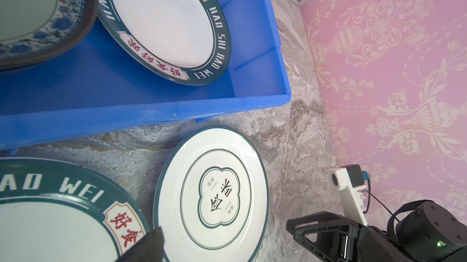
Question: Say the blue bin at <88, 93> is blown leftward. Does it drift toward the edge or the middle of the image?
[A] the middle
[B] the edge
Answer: [B]

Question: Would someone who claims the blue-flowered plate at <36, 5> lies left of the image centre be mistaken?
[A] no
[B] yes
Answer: [A]

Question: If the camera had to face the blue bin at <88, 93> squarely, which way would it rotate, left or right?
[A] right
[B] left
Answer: [B]

